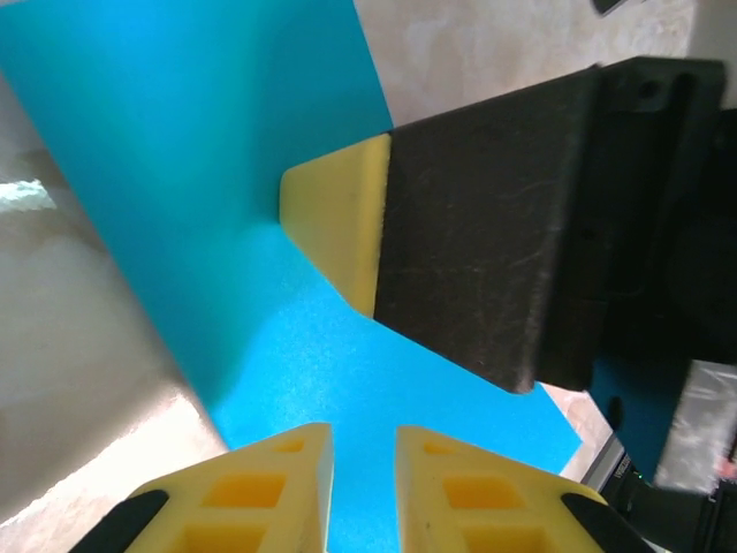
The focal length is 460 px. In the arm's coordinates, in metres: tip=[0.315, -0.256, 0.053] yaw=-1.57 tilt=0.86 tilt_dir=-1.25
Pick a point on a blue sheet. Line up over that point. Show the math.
Blue sheet: pixel (173, 108)
Spot straight below the gripper: (260, 391)
Offset right in the picture ≈ -0.017 m
Offset up in the picture ≈ 0.068 m
Picture right, in the arm's axes = (cos(yaw), sin(yaw)) = (cos(-1.57), sin(-1.57)) = (0.001, -1.000)
Picture up, in the arm's axes = (-sin(yaw), cos(yaw)) = (1.000, 0.001)
Move = offset right × picture right + offset up × picture up = -0.017 × (0.001, -1.000) + 0.068 × (1.000, 0.001) = (0.068, 0.017) m
Target = tip + move = (0.315, -0.256) + (0.068, 0.017) = (0.383, -0.239) m
Distance to move = √(0.068² + 0.017²) = 0.070 m
Lined up to begin with (within 0.02 m)? 0.070 ≥ 0.02, so no
